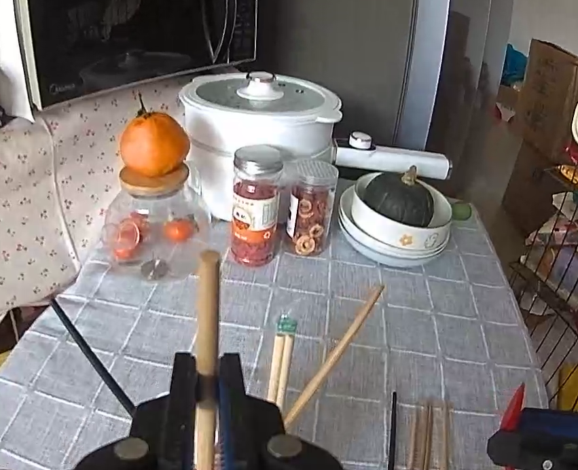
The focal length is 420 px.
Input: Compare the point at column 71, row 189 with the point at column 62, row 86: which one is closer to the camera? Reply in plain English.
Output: It looks like the point at column 62, row 86 is nearer.
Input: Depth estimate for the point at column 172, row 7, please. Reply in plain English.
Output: 58.7 cm from the camera.
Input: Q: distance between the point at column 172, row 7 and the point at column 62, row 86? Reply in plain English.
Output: Around 22.8 cm.
